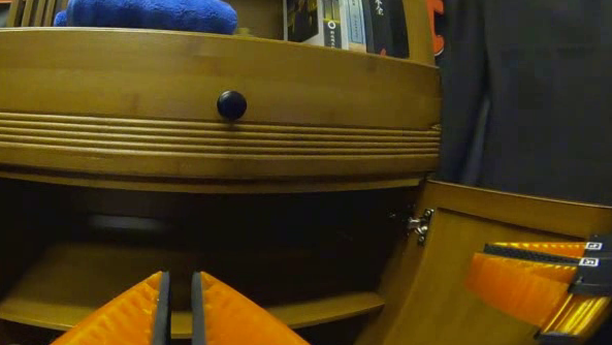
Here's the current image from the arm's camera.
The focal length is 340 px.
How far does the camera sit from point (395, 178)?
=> Roughly 36.8 cm.
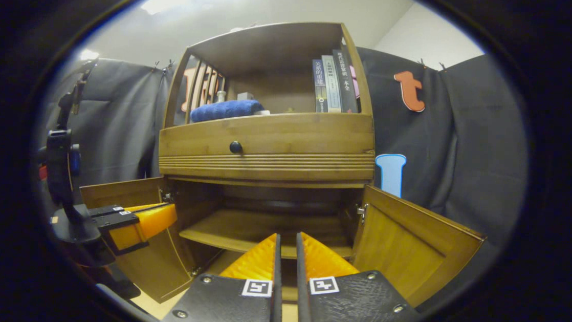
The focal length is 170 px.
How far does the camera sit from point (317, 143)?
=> Roughly 27.2 cm.
